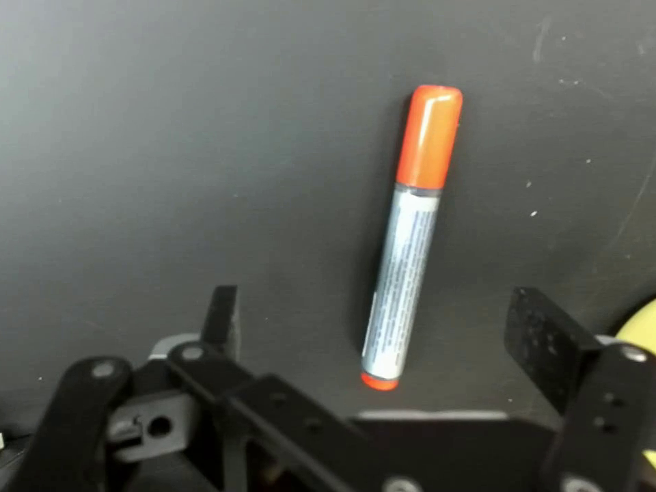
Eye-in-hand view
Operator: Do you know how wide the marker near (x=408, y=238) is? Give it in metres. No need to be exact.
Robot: 0.02
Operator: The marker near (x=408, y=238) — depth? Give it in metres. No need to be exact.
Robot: 0.20
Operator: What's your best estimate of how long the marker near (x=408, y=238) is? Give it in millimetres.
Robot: 130
